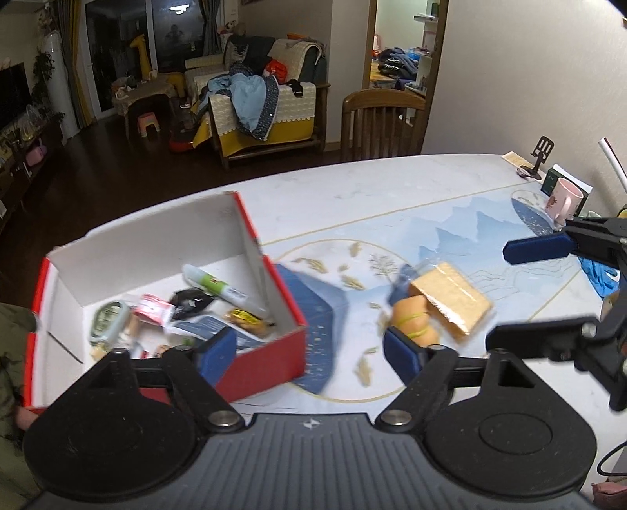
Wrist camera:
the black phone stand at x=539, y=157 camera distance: 657 millimeters
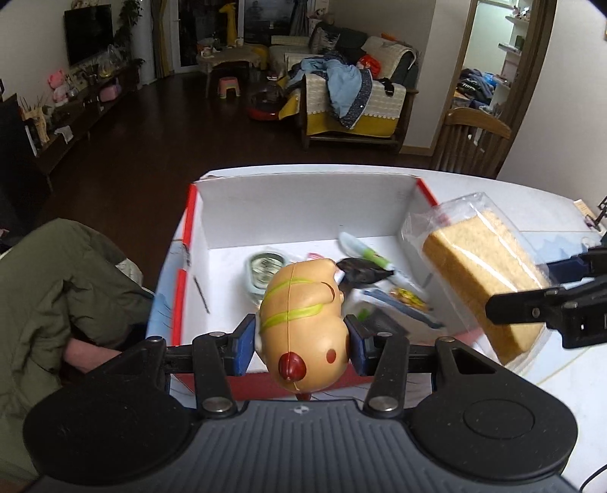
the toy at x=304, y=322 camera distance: 117 millimeters
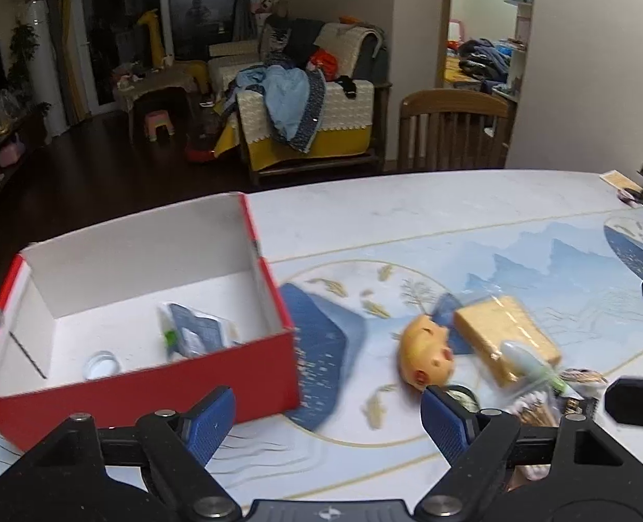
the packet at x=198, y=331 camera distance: 338 millimeters
